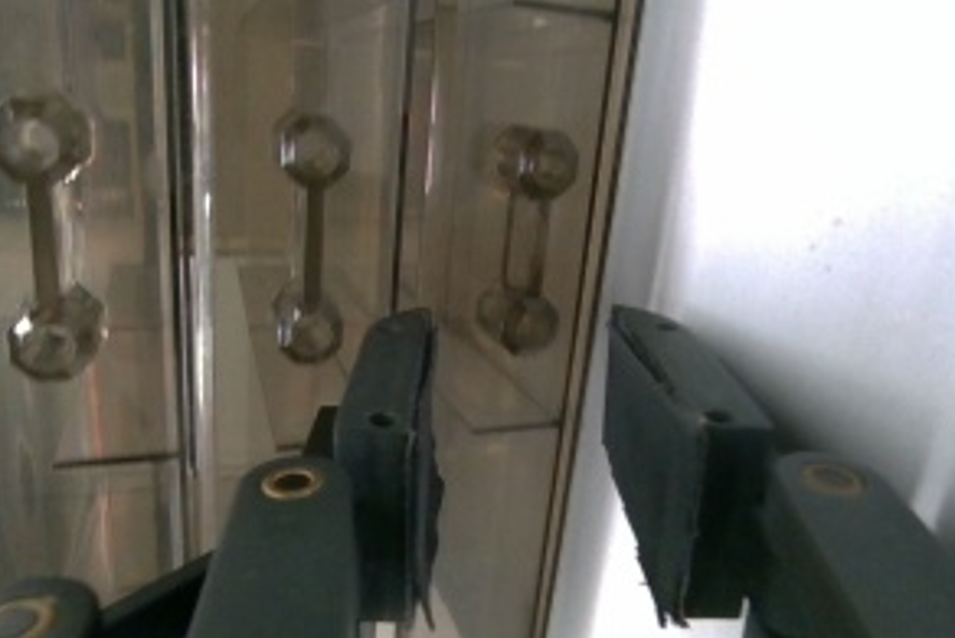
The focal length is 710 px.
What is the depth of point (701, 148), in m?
0.103
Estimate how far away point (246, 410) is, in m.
0.111
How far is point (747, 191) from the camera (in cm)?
9.5
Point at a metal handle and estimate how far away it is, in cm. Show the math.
Position in the image: (37, 125)
Edges: (35, 95), (58, 378)
Size in the image = sqrt((58 - 35)**2 + (378 - 95)**2) = 284 px
True size ~ 3.6 cm
Depth = focal length * true size / size in the image = 710 * 3.6 / 284 = 9.0 cm
